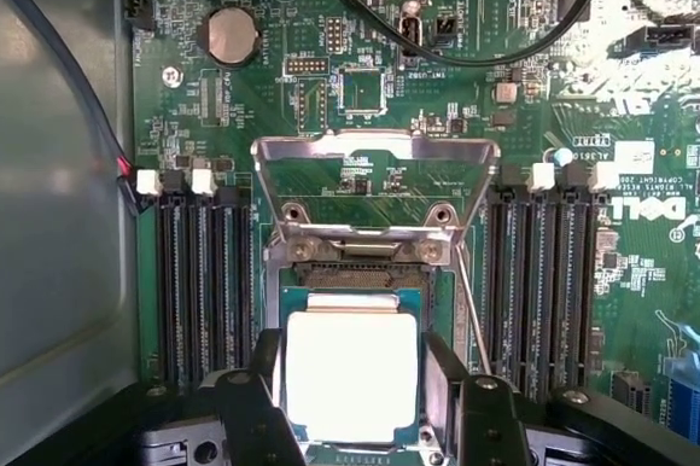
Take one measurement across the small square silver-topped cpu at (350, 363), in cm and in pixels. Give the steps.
Physical size ~ 4.5 cm
Edges: (350, 293), (350, 444)
Size in pixels = 444 - 293 = 151 px
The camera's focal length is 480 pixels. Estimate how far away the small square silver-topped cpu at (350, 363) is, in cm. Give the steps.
Distance = focal length * physical size / size in pixels = 480 * 4.5 / 151 = 14.3 cm
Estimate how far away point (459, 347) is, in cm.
17.8
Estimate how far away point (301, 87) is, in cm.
18.0
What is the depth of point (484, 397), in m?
0.101
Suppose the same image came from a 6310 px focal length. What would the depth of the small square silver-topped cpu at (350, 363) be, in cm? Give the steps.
Distance = focal length * physical size / size in pixels = 6310 * 4.5 / 151 = 188.0 cm
